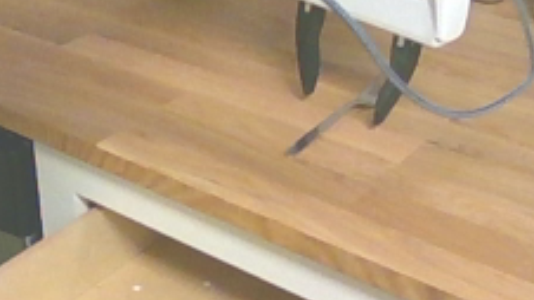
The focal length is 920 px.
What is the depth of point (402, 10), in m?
0.810
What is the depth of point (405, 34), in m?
0.818
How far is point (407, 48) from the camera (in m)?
0.827
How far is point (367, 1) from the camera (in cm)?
83.4
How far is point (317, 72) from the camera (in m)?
0.928
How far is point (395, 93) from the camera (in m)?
0.864
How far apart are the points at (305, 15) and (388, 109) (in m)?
0.123
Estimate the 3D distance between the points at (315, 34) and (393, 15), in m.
0.099
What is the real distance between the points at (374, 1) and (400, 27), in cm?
3.4
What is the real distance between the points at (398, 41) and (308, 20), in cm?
10.3
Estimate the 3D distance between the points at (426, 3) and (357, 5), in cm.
7.2
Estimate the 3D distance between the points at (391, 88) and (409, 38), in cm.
5.3
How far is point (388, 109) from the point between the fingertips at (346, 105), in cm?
5.2
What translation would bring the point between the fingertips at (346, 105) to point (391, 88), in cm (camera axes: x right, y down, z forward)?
3.0, -1.0, -5.9
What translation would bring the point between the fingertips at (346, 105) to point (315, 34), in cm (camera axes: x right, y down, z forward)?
-3.3, -6.8, -1.4
